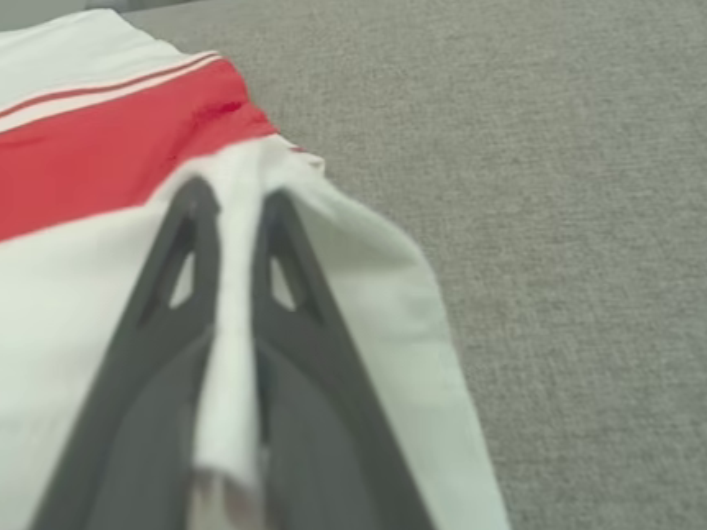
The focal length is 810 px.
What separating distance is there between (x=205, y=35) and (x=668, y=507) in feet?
0.716

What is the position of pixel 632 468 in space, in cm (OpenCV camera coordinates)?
(5.0, 3.6, 16.7)

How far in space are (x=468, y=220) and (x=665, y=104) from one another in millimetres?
72

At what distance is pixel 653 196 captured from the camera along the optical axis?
214 millimetres

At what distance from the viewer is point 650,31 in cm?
26.7

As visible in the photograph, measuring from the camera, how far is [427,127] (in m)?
0.238

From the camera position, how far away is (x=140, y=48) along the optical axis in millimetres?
280

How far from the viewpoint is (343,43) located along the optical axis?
0.928ft

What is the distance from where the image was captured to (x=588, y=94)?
0.244 m

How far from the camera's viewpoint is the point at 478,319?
0.625 feet

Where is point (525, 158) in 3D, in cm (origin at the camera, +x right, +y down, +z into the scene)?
(4.5, -2.9, 22.6)

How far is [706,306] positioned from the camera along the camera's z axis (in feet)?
0.626

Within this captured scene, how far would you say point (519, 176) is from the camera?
0.726 ft

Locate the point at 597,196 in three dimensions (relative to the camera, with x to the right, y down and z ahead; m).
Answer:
(0.059, -0.018, 0.215)
